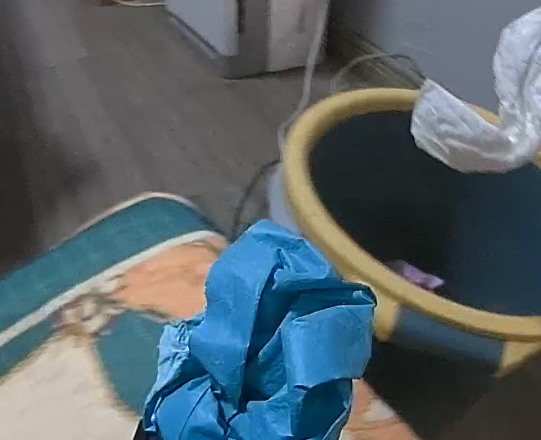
### closest to cam between the surface at 326,68 and the surface at 9,165?
The surface at 9,165.

### I need to know if the surface at 395,52 is closer than 20 inches to the camera.
No.

### what depth is the surface at 43,140 at
32.7 inches.

### Check whether the surface at 250,69 lies at a greater depth than the surface at 173,268.
Yes.

### is the surface at 136,179 closer than 20 inches to the camera
No.

